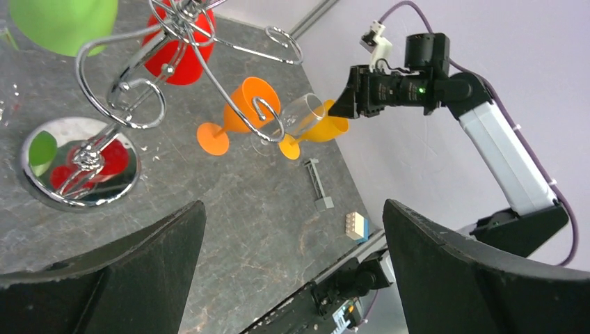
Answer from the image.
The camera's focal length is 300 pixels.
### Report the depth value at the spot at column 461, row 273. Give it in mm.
It's about 78 millimetres away.

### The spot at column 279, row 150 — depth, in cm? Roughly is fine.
76 centimetres or so.

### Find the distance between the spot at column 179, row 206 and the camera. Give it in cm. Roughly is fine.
The camera is 52 centimetres from the spot at column 179, row 206.

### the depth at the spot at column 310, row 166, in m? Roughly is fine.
Depth: 0.81 metres.

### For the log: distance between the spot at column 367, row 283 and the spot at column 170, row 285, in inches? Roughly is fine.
Looks like 23 inches.

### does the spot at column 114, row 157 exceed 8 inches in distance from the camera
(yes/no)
yes

